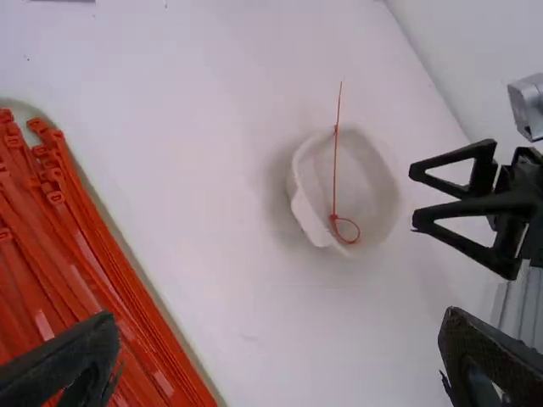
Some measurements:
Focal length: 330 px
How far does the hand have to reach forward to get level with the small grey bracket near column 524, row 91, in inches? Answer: I'd say 7.1 in.
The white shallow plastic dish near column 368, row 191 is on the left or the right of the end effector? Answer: Right, judging by the image.
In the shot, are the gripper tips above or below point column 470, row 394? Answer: In the shot, the gripper tips are above point column 470, row 394.
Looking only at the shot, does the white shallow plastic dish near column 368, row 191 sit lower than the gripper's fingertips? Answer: No.
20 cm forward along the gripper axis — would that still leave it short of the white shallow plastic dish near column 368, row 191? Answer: yes
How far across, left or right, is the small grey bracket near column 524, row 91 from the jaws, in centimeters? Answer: About 17.7 cm to the right, I think.
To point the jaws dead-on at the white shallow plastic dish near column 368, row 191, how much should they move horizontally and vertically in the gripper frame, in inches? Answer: The gripper should go 5.0 in to the right and 4.6 in down.
